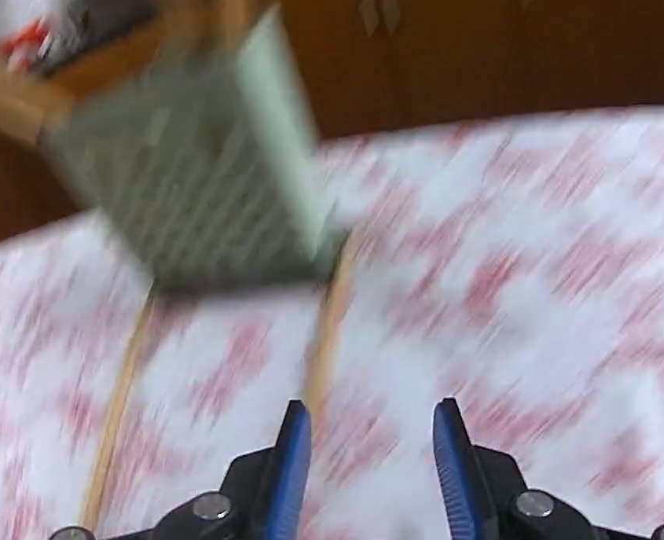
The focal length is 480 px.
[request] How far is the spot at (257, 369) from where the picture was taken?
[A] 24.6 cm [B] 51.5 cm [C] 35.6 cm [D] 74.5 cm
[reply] A
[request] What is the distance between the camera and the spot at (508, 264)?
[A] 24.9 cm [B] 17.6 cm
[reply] A
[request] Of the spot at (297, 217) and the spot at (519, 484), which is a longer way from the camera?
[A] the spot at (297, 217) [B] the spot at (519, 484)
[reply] A
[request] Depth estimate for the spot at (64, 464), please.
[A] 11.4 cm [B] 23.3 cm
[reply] B
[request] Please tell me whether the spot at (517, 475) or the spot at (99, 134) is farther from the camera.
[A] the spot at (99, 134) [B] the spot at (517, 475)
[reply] A
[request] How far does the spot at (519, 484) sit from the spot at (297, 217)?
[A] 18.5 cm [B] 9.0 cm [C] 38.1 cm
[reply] A
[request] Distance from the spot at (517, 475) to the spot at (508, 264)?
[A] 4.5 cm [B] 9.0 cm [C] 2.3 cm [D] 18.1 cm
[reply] D
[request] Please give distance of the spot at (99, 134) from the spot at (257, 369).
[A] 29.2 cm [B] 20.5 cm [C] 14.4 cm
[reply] C
